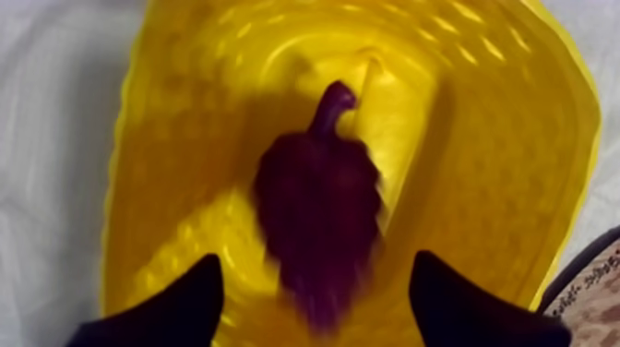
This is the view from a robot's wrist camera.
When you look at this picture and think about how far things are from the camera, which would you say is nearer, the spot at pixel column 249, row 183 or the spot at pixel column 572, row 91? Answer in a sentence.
Of the spot at pixel column 249, row 183 and the spot at pixel column 572, row 91, the lower depth value goes to the spot at pixel column 572, row 91.
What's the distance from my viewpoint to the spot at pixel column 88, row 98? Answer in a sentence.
The spot at pixel column 88, row 98 sits 8.6 inches from the camera.
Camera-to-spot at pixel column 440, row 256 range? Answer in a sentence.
The depth at the spot at pixel column 440, row 256 is 8.2 inches.
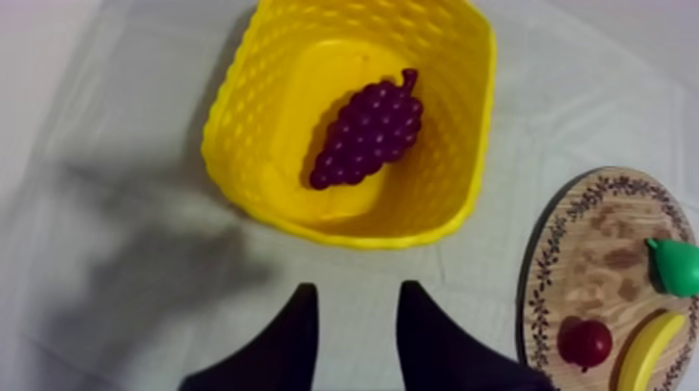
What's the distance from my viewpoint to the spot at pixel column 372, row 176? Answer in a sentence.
The spot at pixel column 372, row 176 sits 14.7 inches from the camera.
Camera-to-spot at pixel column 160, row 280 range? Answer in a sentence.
The depth at the spot at pixel column 160, row 280 is 13.2 inches.
